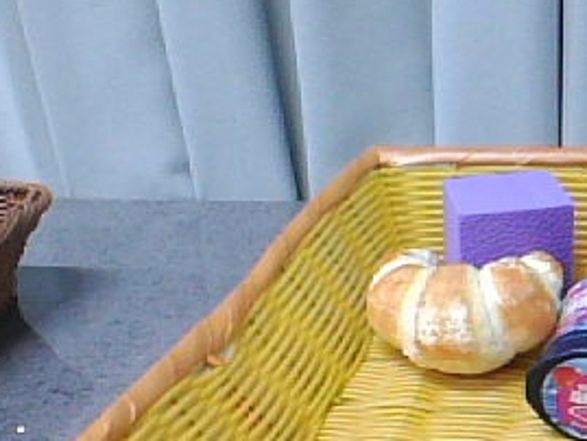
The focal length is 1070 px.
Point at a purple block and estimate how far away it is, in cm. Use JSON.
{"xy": [516, 212], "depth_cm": 52.9}
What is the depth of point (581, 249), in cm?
61.0
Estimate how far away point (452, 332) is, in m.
0.498
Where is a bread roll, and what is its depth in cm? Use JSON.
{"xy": [461, 317], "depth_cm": 49.7}
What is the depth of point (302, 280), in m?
0.541
